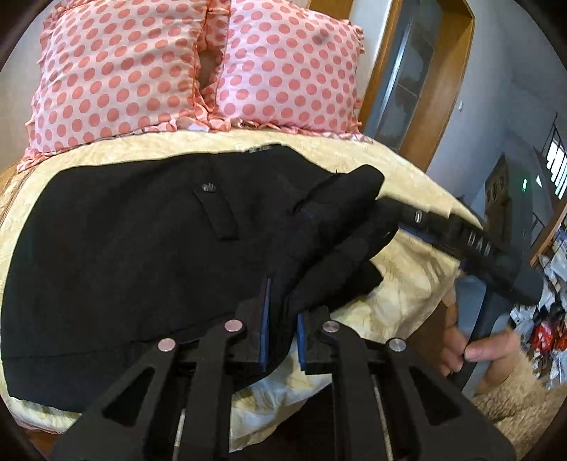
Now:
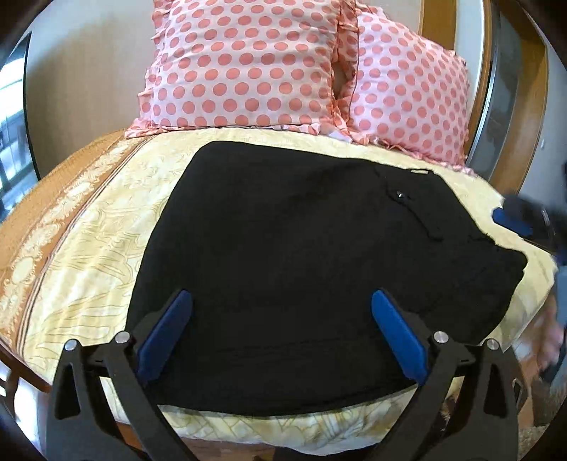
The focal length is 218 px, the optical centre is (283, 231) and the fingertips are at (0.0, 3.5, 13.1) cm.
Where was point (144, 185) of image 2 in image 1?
[19, 226]
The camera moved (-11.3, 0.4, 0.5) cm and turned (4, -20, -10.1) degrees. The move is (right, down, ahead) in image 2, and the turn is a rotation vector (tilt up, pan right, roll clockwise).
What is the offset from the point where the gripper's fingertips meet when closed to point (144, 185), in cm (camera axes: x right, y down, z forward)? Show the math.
Match in image 1: (19, 226)
Lens distortion: too large to triangulate
Depth ≈ 21.4 cm
Right of the camera ≈ -16.3 cm
Down from the camera ≈ -5.3 cm
Offset = (right, down, depth) - fingertips = (-16.3, -5.3, 21.4) - (0.0, 3.5, 13.1) = (-16.3, -8.8, 8.3) cm
If I closed now, would that point be between the fingertips? no
